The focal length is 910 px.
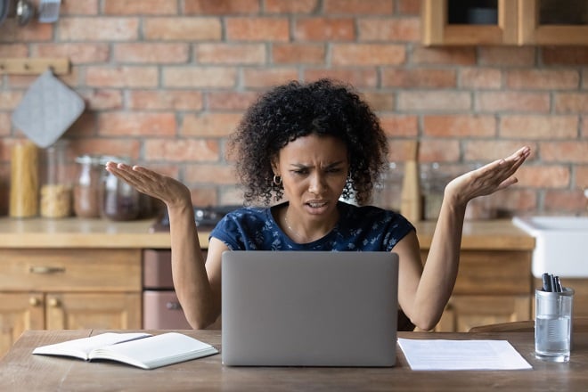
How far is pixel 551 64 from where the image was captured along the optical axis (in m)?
3.47

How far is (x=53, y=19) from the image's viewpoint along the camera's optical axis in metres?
3.45

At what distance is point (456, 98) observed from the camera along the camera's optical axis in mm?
3484

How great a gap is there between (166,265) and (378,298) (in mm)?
1500

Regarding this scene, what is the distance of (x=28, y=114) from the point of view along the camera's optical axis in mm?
3475

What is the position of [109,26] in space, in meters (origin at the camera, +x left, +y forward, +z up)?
(0.70, 3.45, 0.64)

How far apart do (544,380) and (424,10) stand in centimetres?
201

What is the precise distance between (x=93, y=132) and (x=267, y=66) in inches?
28.1

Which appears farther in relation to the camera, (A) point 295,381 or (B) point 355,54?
(B) point 355,54

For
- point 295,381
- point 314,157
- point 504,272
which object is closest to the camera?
point 295,381

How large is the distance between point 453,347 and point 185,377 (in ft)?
1.76

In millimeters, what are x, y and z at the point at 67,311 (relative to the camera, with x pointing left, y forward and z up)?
(750, 3023, -382)

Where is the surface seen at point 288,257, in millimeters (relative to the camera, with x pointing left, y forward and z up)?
(10, 1582, -107)

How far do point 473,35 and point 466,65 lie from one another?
26cm

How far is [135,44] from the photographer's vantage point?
3.46 metres

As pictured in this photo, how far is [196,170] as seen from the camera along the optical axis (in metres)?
3.52

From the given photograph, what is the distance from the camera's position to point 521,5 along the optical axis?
3176mm

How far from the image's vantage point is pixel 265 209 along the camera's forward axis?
2295 mm

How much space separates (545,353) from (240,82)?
6.65 ft

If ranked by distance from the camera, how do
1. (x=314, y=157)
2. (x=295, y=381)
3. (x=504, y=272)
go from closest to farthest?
(x=295, y=381) → (x=314, y=157) → (x=504, y=272)

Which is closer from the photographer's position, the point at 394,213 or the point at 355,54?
the point at 394,213

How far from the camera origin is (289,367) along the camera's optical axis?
5.33 feet

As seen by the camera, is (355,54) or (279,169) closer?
(279,169)
